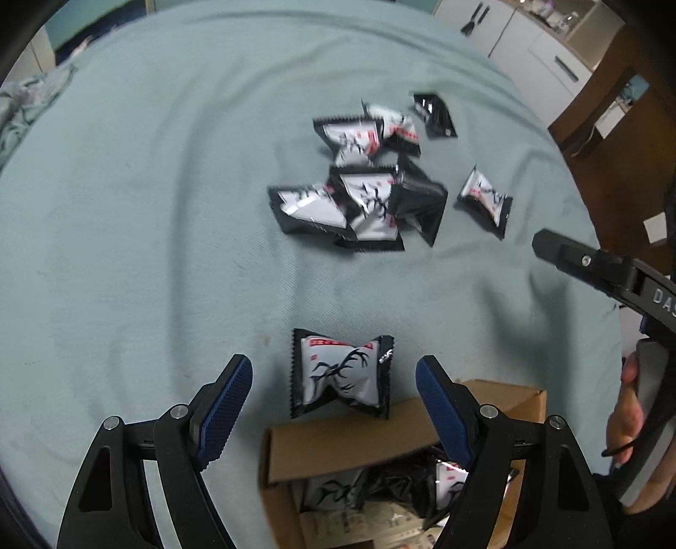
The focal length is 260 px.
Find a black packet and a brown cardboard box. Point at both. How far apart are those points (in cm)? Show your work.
Black packet: pixel (329, 370), depth: about 14.6 cm
Brown cardboard box: pixel (343, 443), depth: about 12.2 cm
Offset across the image: about 3.6 cm
Depth offset = 14.6 - 12.2 = 2.4 cm
Straight-line distance = sqrt(offset across the image^2 + depth offset^2) = sqrt(3.6^2 + 2.4^2) = 4.3 cm
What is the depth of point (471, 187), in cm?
19.8
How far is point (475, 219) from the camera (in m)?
0.22
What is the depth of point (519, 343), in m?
0.20
